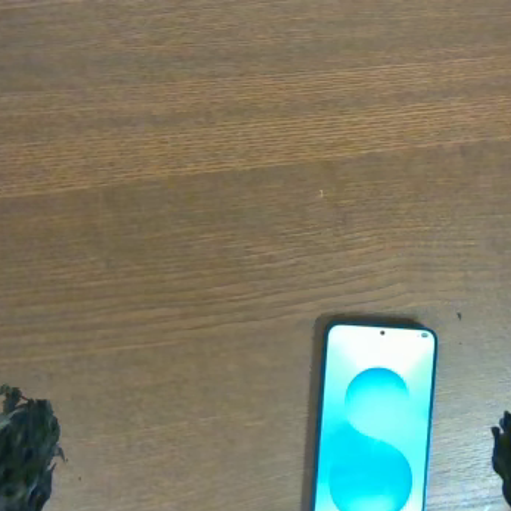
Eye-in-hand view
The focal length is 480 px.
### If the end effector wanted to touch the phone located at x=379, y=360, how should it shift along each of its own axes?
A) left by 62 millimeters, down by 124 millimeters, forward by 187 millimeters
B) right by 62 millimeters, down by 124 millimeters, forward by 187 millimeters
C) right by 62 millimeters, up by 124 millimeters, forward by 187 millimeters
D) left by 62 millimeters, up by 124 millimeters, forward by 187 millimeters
B

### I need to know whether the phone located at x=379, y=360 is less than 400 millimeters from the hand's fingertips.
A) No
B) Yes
B

